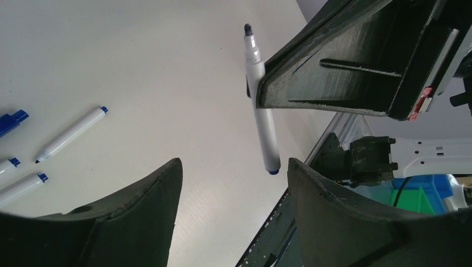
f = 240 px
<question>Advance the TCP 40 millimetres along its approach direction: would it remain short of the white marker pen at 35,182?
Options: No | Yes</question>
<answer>No</answer>
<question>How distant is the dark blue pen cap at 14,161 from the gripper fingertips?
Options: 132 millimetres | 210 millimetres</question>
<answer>210 millimetres</answer>
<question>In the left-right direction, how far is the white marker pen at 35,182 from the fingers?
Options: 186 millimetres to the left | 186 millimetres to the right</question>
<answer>186 millimetres to the left</answer>
